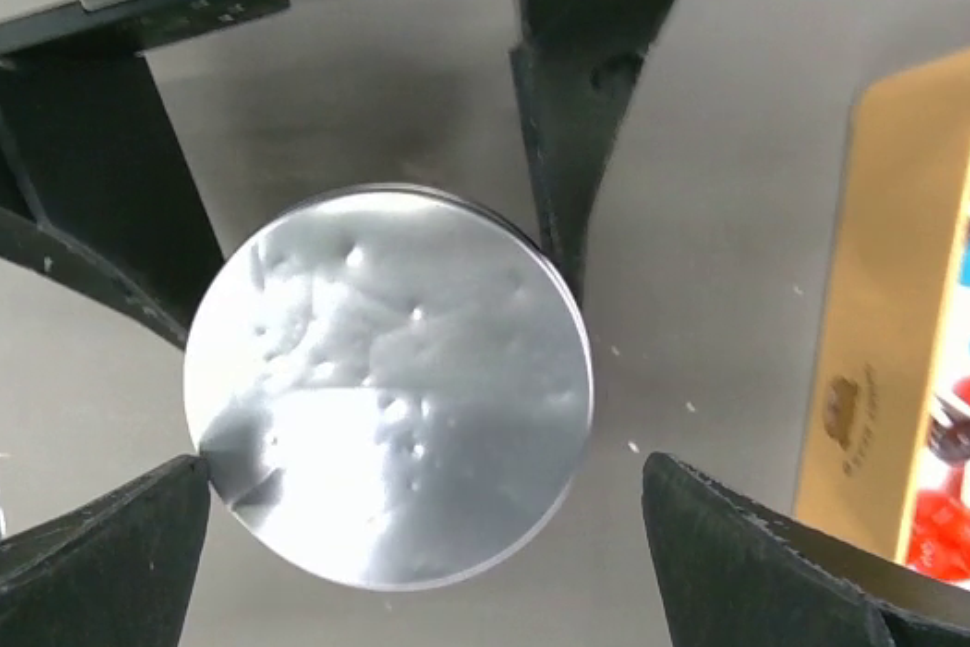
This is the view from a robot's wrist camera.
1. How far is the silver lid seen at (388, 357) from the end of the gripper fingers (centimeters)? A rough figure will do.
Around 3 cm to the silver lid seen at (388, 357).
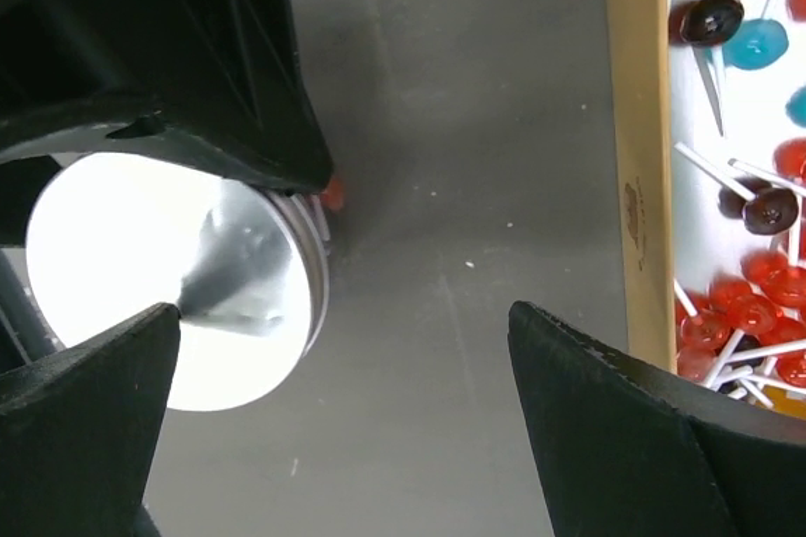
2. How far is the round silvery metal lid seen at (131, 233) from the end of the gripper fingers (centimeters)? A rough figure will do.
Around 6 cm to the round silvery metal lid seen at (131, 233).
